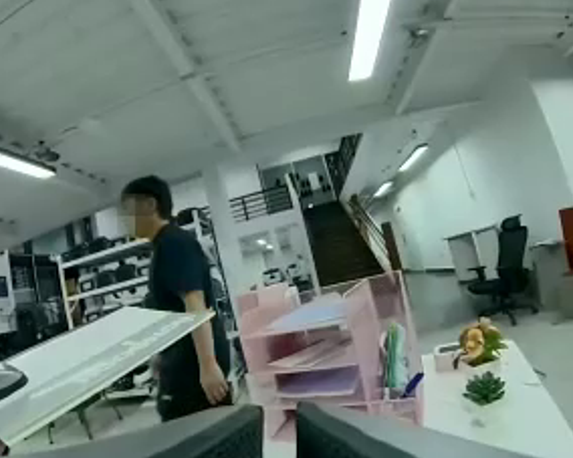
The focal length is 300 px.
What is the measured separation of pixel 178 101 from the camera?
8.760ft

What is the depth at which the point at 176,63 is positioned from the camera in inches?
76.00

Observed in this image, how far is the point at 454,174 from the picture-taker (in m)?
4.492

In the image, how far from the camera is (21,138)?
2.265 metres

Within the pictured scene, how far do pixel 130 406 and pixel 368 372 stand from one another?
3.509 meters

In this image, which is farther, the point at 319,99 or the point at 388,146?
the point at 388,146

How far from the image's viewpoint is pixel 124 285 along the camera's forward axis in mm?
3312

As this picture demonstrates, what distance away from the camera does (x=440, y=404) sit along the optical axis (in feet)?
1.753

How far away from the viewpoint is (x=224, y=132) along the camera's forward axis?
3107 mm

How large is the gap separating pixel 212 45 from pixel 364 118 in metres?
2.117

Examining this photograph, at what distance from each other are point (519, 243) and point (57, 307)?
27.064 ft

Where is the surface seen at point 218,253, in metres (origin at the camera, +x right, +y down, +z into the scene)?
(-0.801, 0.283, 3.528)

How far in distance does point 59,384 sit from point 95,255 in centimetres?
369.0

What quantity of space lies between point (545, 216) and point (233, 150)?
3.670 metres

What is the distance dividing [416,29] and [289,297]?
7.463ft

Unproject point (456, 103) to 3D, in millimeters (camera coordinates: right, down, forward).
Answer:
(2212, -1652, 3561)

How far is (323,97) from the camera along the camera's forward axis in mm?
3244

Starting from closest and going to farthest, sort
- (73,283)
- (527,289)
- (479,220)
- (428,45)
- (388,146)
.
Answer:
(428,45), (527,289), (73,283), (479,220), (388,146)

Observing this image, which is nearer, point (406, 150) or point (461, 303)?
point (461, 303)

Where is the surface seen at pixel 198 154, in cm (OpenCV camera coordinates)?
(-109.9, -94.9, 370.8)

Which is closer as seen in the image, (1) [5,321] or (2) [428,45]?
(2) [428,45]

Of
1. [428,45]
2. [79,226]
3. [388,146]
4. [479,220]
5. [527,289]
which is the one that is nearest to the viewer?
[428,45]

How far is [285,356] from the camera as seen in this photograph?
2.249 feet
